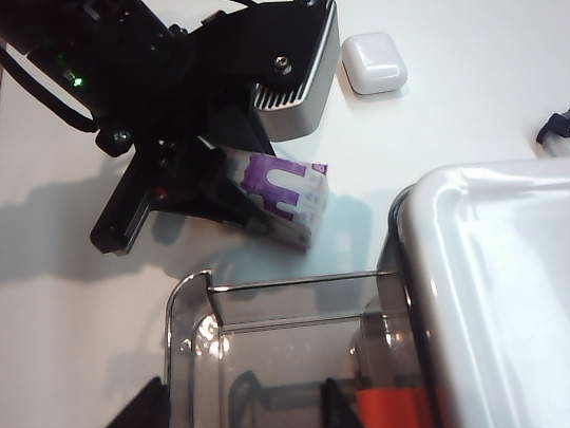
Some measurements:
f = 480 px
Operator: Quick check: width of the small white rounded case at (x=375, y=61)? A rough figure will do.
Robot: I'd put it at 5cm.
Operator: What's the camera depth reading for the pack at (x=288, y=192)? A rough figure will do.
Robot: 26cm or so.
